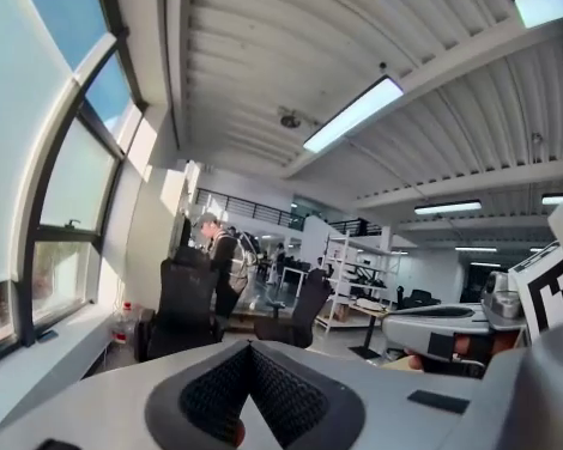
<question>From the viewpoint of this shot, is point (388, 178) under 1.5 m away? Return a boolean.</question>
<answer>False</answer>
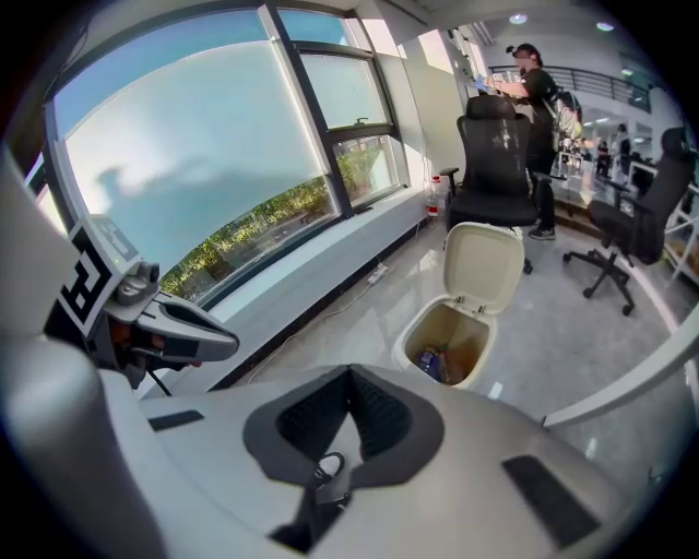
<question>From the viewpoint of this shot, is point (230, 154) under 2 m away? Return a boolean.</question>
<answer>True</answer>
